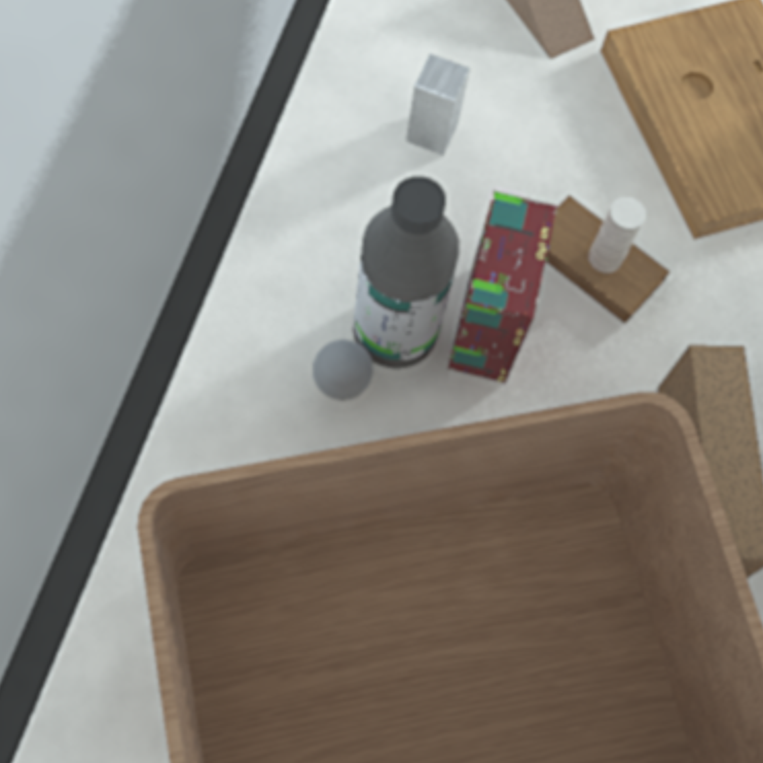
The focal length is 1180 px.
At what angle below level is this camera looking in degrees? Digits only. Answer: 68
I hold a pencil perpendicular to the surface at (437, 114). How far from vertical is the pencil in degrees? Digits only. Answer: 90
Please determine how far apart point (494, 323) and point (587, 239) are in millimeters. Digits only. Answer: 144
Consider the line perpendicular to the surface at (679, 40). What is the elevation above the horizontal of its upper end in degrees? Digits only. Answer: 90
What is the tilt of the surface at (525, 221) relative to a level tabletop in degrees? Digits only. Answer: 0
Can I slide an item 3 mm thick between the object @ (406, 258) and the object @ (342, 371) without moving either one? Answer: Yes
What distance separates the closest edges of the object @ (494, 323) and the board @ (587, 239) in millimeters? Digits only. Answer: 21
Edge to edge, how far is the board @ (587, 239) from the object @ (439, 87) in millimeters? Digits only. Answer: 90
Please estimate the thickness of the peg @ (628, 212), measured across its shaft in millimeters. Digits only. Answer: 23
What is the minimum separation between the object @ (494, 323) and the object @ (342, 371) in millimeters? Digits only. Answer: 52
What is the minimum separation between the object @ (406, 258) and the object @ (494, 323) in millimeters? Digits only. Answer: 11
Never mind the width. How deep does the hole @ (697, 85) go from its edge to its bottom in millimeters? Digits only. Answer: 6
